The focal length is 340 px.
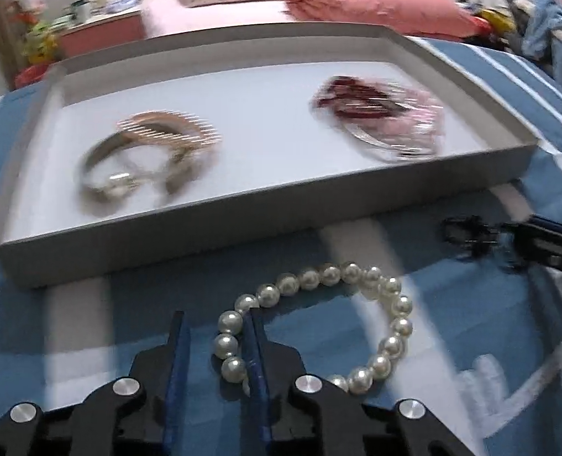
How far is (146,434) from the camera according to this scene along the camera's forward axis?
5.8 cm

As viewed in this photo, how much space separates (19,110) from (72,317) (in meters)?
0.24

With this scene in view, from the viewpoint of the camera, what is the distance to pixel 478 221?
170 mm

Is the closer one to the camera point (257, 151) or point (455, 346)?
point (455, 346)

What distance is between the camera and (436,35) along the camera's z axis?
3.647 feet

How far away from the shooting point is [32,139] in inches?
6.45

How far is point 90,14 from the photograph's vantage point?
1.37 m

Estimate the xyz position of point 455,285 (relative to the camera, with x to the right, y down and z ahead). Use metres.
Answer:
(0.085, 0.026, 0.147)

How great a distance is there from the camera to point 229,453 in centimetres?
9.6

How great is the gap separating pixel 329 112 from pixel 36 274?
0.20m

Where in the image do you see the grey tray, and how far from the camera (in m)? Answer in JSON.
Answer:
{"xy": [273, 231], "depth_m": 0.148}

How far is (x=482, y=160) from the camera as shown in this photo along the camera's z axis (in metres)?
0.16

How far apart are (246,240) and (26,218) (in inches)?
4.60

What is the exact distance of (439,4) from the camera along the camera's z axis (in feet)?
3.43

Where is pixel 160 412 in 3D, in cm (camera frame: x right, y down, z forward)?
(-2.5, 4.2, 6.5)

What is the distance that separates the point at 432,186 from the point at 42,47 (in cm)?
207.9

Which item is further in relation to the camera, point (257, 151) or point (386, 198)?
point (257, 151)

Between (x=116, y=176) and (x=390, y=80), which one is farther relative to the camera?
(x=390, y=80)

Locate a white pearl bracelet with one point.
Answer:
(329, 319)
